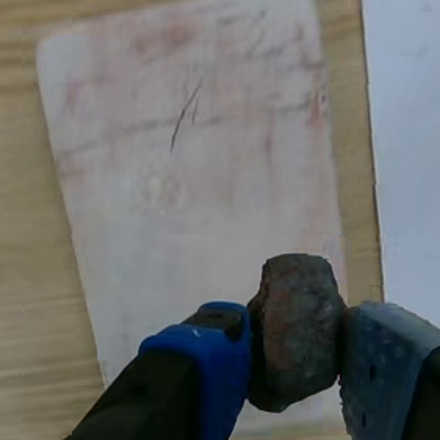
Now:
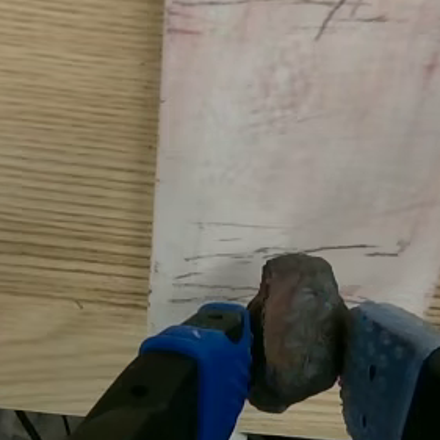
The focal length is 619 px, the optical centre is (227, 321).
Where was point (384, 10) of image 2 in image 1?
[216, 113]
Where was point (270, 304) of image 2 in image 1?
moved
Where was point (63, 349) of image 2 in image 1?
out of view
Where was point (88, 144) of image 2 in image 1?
[33, 280]
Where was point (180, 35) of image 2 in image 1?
[70, 175]
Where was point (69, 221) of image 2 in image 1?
[33, 346]
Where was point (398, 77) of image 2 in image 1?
[246, 158]
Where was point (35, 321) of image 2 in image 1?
out of view
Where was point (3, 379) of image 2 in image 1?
out of view
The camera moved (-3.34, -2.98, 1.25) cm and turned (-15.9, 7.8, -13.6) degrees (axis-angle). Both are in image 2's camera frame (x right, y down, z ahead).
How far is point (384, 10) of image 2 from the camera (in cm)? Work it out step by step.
In image 1: (216, 113)
Lens distortion: small
Without the rotation = (216, 113) rotated by (15.9, -7.8, 13.6) degrees = (203, -112)
Disparity in x = 203 - 384 = -181 px
Pixels from centre = 203 - 227 = -24 px
Depth = (focal length * move right - pixels from centre * move ahead) / disparity = (619 * (-3.34) - (-24) * 1.25) / (-181) = (-2067.46 - (-30)) / (-181) = -2037.46 / (-181) = 11.3 cm
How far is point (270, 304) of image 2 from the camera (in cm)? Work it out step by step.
In image 1: it moved, so can't triangulate
Estimated depth ~ 14.1 cm
